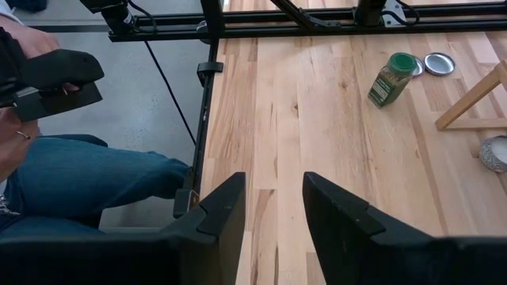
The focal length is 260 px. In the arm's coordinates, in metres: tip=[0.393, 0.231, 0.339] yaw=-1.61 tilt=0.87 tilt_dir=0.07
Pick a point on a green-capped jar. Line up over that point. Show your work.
Green-capped jar: pixel (394, 74)
Where the gripper would land: (284, 257)
Error right in the picture ≈ 0.203 m
Error up in the picture ≈ 0.278 m
Picture right, in the arm's axes = (cos(yaw), sin(yaw)) = (cos(-1.61), sin(-1.61)) = (-0.039, -0.999)
Picture up, in the arm's axes = (-sin(yaw), cos(yaw)) = (0.999, -0.039)
Move = error right × picture right + error up × picture up = 0.203 × (-0.039, -0.999) + 0.278 × (0.999, -0.039) = (0.270, -0.214) m
Target = tip + move = (0.393, 0.231) + (0.270, -0.214) = (0.663, 0.017) m
Length of the move = √(0.270² + (-0.214)²) = 0.345 m
Lined up before moving (within 0.02 m)? 0.345 ≥ 0.02, so no
